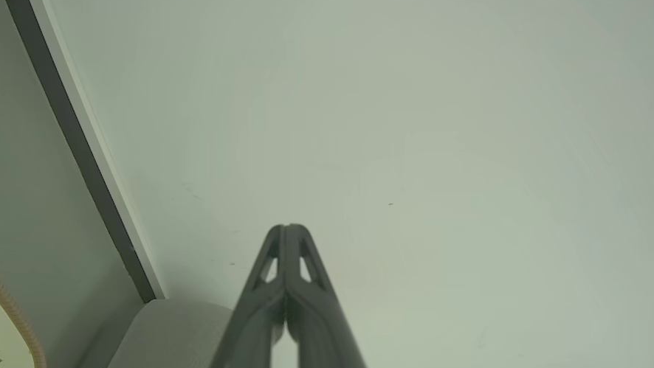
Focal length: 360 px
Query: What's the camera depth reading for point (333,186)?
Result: Looks like 60.5 cm.
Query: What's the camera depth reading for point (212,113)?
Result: Looks like 57.6 cm.
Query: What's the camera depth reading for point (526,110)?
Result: Looks like 50.1 cm.
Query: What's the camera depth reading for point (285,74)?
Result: Looks like 55.8 cm.
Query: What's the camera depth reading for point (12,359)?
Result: Looks like 32.7 cm.
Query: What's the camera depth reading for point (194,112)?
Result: Looks like 57.4 cm.
